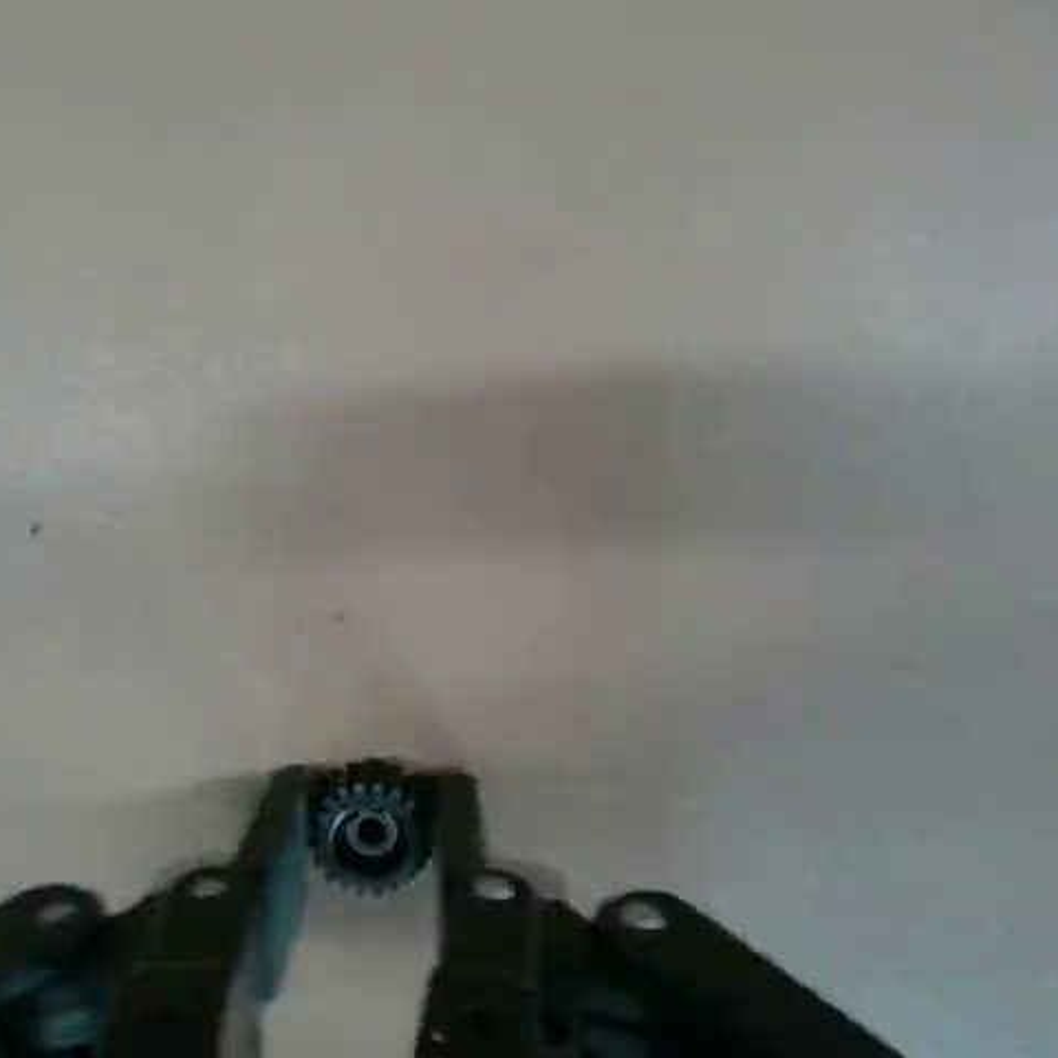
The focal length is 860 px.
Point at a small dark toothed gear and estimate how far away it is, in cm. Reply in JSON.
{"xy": [366, 821], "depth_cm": 14.9}
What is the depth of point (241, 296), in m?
0.148
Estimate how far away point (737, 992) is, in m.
0.089
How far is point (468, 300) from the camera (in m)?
0.147
